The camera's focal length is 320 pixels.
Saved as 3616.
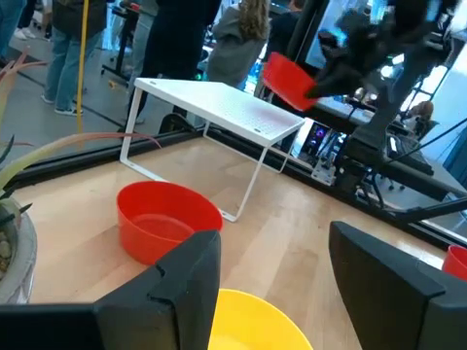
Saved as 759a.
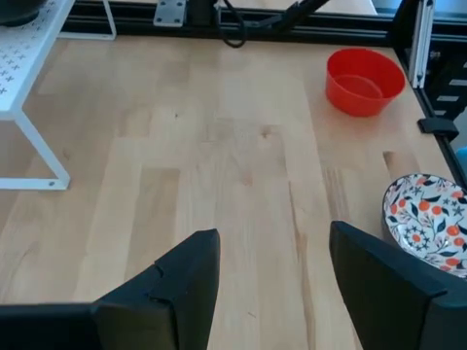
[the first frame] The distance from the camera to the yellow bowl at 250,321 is 26 centimetres.
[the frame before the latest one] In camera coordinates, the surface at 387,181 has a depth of 109 centimetres.
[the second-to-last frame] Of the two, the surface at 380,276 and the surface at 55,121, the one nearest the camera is the surface at 380,276.
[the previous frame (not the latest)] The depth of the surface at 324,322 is 34 centimetres.
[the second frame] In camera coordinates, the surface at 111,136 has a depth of 44 centimetres.
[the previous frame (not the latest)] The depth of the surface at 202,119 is 83 centimetres.
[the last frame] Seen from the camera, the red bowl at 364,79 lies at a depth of 52 centimetres.
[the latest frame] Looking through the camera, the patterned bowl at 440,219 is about 36 centimetres away.
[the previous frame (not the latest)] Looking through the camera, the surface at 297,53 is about 109 centimetres away.
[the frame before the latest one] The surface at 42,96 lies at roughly 264 centimetres from the camera.
